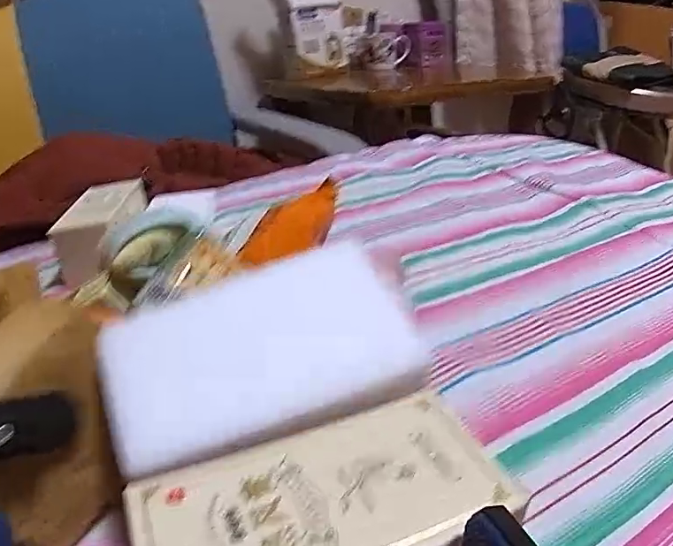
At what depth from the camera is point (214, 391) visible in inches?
6.00

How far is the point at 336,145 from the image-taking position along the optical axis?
75.4 centimetres

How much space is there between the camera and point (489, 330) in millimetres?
287

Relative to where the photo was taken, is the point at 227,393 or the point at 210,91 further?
the point at 210,91

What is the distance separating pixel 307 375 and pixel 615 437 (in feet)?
0.47

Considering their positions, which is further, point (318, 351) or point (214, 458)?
point (318, 351)

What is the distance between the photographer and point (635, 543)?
0.16 meters

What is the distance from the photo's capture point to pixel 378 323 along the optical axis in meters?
0.17

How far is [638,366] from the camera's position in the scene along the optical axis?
245 mm

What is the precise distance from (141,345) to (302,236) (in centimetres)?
14.7

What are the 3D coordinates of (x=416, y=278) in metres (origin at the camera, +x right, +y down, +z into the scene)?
(0.051, 0.003, 0.348)

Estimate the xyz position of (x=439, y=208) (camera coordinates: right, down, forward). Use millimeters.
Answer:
(88, -55, 456)

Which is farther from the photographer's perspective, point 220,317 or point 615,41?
point 615,41

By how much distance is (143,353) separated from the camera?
0.16 metres

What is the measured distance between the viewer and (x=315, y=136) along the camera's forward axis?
80.6cm

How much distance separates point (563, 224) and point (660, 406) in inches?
8.76

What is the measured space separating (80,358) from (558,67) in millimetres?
1716

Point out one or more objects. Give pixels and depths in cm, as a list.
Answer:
- white foam block [256, 337]: 16.3 cm
- cream box [309, 523]: 12.0 cm
- striped cloth [637, 329]: 27.6 cm
